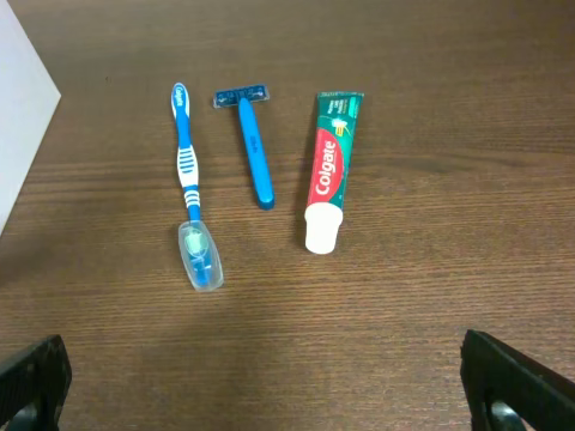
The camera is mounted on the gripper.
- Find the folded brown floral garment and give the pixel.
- The camera can't see the folded brown floral garment from here.
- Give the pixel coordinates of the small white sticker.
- I can't answer that: there isn't a small white sticker in the photo.
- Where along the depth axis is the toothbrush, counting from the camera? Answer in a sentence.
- In camera coordinates, the toothbrush has a depth of 24.5 cm.
